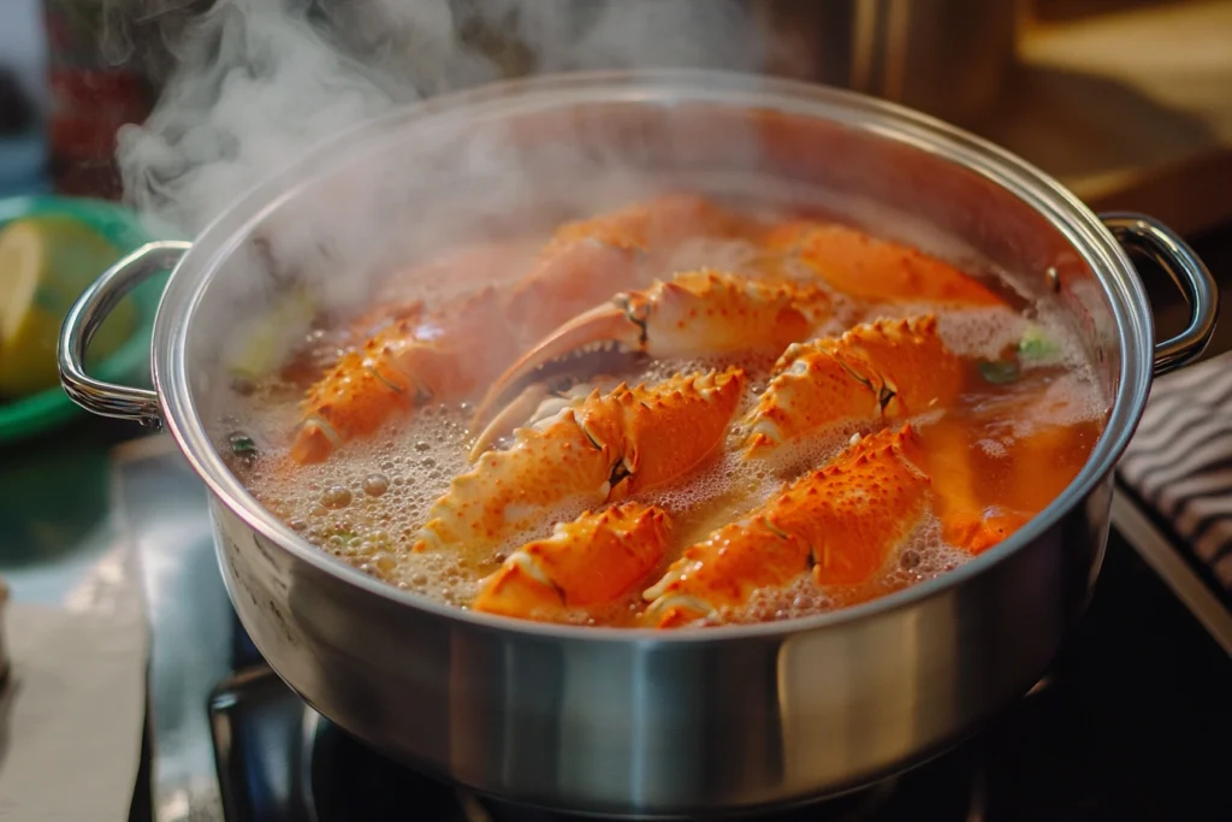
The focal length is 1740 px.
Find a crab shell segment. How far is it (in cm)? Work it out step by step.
Pixel: (680, 324)
Edge pixels: (491, 389), (825, 295)
Span in pixels = sqrt((825 - 491)^2 + (389 - 295)^2) = 347 px
Actual span: about 11.3 cm
Depth = focal length * actual span / span in pixels = 1740 * 11.3 / 347 = 56.7 cm
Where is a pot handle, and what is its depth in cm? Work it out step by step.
Pixel: (90, 324)
Edge pixels: (93, 411), (147, 243)
Span in pixels = sqrt((147 - 93)^2 + (411 - 243)^2) = 176 px
Actual span: about 5.1 cm
Depth = focal length * actual span / span in pixels = 1740 * 5.1 / 176 = 50.4 cm
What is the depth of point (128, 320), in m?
0.696
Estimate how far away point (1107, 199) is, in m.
0.730
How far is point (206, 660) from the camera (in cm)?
56.1
